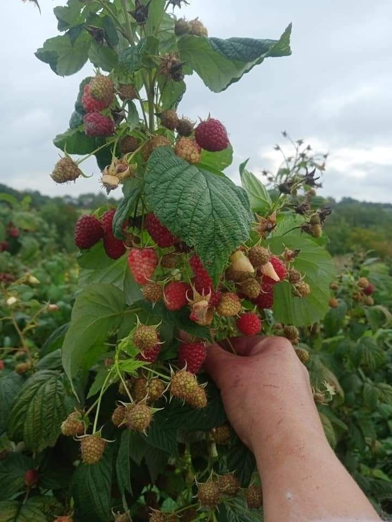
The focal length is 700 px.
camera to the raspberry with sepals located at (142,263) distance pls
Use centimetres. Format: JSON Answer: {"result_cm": 50.0}
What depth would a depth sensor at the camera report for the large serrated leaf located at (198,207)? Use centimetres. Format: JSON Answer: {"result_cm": 46.8}
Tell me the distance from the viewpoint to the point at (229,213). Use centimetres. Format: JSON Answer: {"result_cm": 47.0}
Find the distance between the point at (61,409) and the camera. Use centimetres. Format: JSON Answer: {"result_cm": 58.5}
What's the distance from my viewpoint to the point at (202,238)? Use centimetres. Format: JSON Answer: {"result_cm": 46.3}
